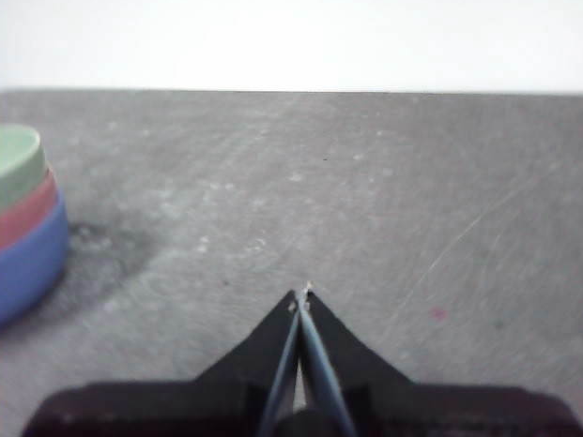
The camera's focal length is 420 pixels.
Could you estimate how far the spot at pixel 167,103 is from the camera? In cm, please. ~75.4 cm
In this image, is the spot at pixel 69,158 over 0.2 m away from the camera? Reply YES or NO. YES
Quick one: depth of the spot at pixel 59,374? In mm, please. ~272 mm
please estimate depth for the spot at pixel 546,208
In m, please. ~0.380 m
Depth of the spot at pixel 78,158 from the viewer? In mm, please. ~572 mm
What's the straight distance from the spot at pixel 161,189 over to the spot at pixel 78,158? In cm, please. ~17.6 cm
